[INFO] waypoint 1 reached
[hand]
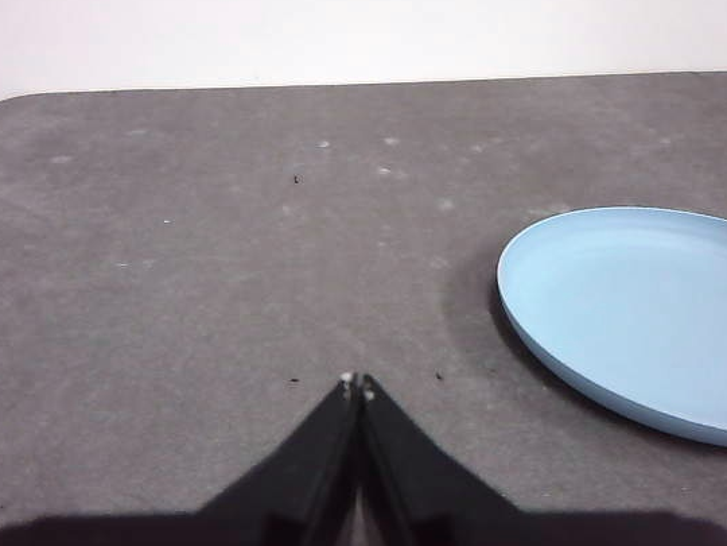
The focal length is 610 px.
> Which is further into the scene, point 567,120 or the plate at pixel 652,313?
Point 567,120.
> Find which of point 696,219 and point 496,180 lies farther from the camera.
Point 496,180.
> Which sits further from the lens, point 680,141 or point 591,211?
Point 680,141.
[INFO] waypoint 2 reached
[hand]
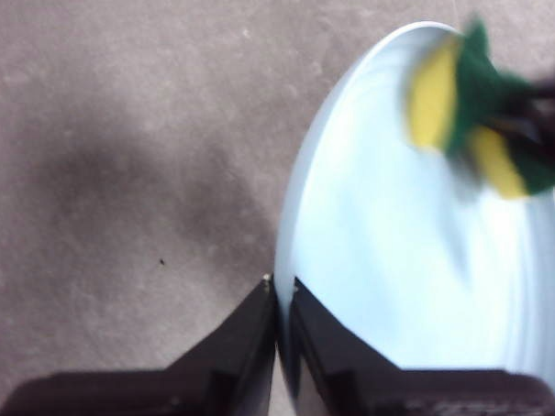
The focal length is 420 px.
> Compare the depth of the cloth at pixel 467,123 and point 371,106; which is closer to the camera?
Point 371,106.
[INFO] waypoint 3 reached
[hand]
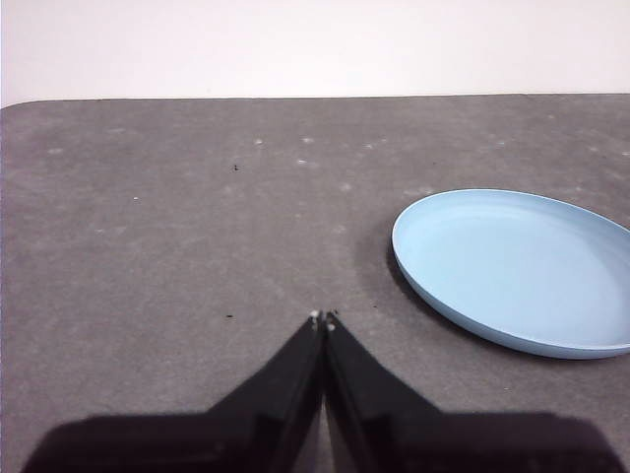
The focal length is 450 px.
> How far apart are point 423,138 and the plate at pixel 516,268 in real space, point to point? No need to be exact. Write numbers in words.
Thirty-one centimetres.
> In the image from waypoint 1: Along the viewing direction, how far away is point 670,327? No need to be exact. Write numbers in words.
Thirty-four centimetres.
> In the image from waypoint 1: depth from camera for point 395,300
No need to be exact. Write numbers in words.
Thirty-seven centimetres.
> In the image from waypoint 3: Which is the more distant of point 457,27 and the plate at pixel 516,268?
Point 457,27.
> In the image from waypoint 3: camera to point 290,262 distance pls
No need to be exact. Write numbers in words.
Thirty-six centimetres.
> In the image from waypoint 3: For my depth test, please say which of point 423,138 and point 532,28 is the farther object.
Point 532,28.
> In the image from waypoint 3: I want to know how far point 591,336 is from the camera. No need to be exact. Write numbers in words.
Twenty-nine centimetres.
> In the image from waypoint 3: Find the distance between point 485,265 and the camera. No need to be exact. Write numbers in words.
Thirty-six centimetres.
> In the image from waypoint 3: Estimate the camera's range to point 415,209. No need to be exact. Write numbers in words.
Thirty-nine centimetres.
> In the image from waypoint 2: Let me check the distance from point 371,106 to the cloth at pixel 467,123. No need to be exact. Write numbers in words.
Six centimetres.
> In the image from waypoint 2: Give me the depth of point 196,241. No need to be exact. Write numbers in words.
Thirty centimetres.
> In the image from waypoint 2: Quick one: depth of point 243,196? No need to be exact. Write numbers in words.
Thirty-two centimetres.
